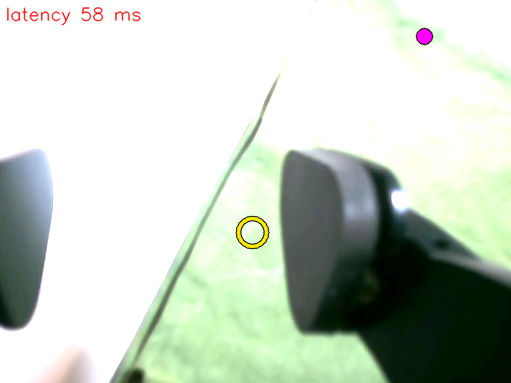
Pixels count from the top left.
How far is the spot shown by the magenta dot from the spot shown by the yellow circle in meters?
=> 0.169 metres
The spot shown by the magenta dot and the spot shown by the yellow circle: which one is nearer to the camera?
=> The spot shown by the yellow circle
